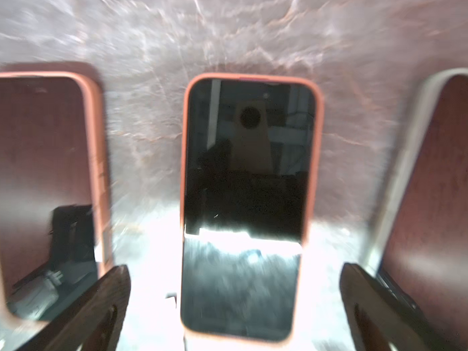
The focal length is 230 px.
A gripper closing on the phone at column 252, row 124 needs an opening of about 8 centimetres.
